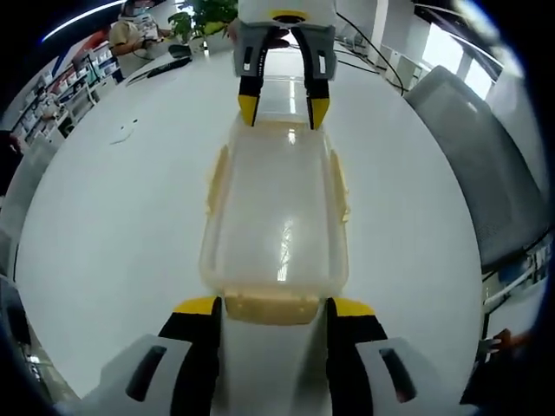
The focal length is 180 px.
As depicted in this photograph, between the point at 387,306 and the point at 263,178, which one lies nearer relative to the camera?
the point at 387,306

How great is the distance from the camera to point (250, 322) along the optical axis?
0.112 metres

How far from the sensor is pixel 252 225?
0.147 metres

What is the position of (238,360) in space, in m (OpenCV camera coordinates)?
(-0.027, 0.106, 0.100)

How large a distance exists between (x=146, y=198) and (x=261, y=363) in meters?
0.188

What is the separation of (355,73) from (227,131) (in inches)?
16.75

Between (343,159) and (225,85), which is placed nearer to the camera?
(343,159)

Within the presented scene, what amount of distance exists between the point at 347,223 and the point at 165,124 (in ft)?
0.943

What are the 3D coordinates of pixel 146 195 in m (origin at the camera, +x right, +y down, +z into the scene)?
(-0.140, -0.021, 0.163)

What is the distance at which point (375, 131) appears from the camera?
218 millimetres

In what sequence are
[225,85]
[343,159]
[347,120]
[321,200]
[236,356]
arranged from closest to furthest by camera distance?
[236,356]
[321,200]
[343,159]
[347,120]
[225,85]

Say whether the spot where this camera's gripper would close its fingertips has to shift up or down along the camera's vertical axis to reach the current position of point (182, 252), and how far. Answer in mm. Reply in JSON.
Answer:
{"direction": "up", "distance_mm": 19}

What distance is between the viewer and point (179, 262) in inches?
5.25

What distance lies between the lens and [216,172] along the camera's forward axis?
16.8cm

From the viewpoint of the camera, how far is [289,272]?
0.130 metres

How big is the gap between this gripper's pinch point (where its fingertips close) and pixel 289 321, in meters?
0.030

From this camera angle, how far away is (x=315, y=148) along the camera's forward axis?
190 millimetres

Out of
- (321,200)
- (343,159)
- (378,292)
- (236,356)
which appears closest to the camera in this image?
(236,356)

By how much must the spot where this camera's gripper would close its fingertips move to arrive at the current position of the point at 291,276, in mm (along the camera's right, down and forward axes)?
(15, -6, 5)

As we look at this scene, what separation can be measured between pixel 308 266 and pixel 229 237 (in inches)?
2.58

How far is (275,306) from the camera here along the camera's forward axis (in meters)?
0.111

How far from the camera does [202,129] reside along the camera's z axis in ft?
0.688

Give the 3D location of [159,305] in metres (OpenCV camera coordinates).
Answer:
(-0.094, 0.075, 0.115)

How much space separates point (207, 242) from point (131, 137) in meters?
0.254

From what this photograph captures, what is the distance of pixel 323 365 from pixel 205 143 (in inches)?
9.78

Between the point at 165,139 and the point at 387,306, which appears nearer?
the point at 387,306

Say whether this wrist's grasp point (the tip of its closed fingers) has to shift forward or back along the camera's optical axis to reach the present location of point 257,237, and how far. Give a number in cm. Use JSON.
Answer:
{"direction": "forward", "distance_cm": 1.9}
